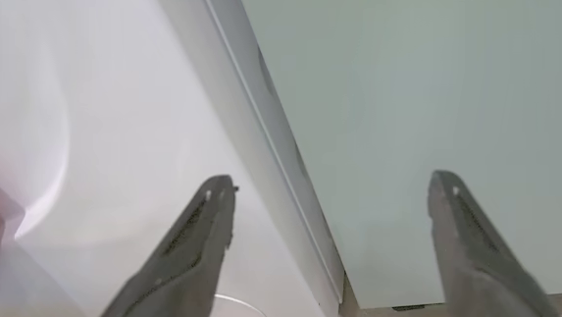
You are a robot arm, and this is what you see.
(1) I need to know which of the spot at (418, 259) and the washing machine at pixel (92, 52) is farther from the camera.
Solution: the spot at (418, 259)
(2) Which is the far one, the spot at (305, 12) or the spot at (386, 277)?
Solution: the spot at (386, 277)
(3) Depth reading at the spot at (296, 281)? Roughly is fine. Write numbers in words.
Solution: forty-two centimetres
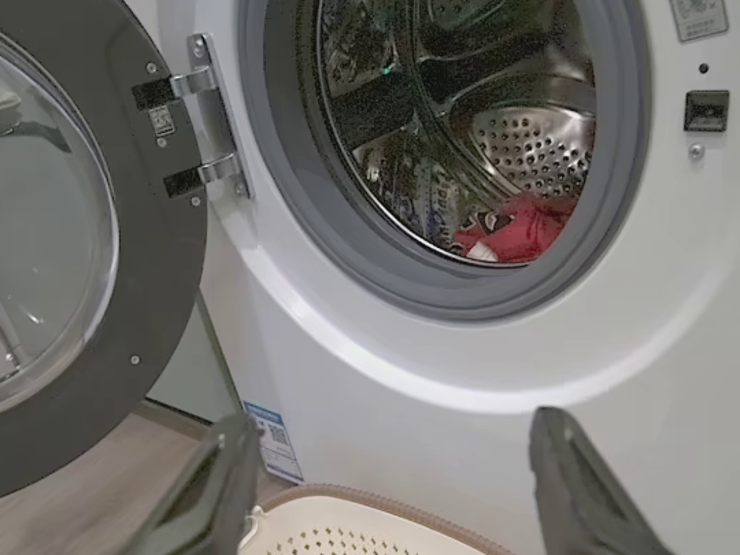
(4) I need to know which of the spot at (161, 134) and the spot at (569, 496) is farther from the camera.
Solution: the spot at (161, 134)
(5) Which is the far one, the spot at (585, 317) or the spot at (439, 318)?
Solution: the spot at (439, 318)
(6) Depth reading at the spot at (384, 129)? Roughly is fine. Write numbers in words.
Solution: seventy-eight centimetres
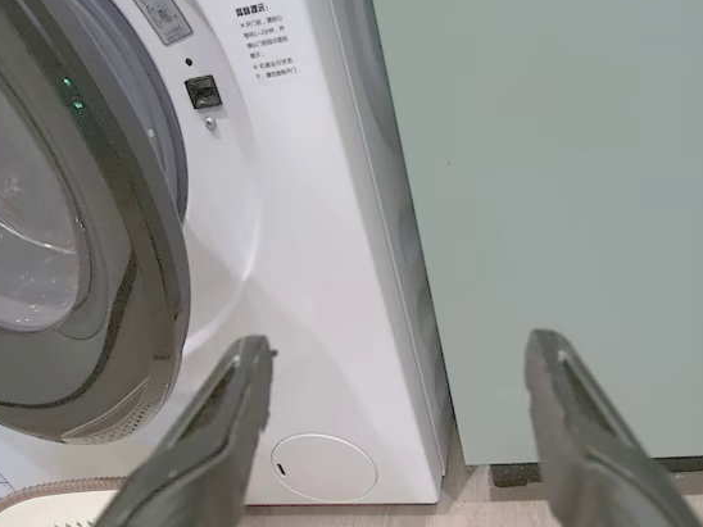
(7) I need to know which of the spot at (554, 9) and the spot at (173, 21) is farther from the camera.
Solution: the spot at (173, 21)
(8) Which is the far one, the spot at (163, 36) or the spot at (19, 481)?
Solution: the spot at (19, 481)
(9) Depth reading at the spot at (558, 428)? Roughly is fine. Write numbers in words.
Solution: eight centimetres
